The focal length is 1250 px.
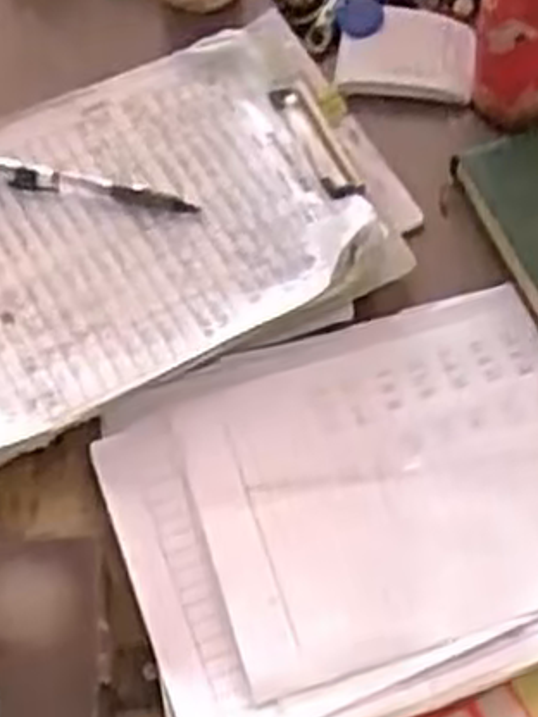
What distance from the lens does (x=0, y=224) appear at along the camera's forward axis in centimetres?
76.2

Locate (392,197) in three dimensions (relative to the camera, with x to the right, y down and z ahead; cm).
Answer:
(7.6, -9.9, 76.3)

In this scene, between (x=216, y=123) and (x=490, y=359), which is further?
(x=216, y=123)

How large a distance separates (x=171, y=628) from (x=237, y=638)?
0.112 feet

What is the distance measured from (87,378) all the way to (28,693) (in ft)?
0.59

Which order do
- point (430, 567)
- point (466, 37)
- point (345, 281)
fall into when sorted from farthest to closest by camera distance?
point (466, 37) > point (345, 281) > point (430, 567)

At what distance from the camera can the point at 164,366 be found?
27.69 inches

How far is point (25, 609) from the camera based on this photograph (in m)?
0.61

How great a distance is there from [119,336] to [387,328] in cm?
15.2

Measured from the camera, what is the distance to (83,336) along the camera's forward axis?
28.20 inches

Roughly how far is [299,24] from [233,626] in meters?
0.42

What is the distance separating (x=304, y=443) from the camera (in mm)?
677

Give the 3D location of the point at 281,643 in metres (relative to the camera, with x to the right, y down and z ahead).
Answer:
(0.007, 0.141, 0.624)

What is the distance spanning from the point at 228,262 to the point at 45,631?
23.5 centimetres

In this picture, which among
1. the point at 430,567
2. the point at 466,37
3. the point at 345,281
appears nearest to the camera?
the point at 430,567

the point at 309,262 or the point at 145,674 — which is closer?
the point at 145,674

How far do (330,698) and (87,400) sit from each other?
21.0cm

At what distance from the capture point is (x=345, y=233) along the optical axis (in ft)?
2.35

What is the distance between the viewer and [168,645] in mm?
630

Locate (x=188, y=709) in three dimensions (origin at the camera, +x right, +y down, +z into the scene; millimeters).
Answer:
(-38, 169, 613)

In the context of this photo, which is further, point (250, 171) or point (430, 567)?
point (250, 171)

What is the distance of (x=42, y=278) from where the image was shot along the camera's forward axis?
74.5 cm

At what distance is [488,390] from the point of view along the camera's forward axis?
69.3 centimetres
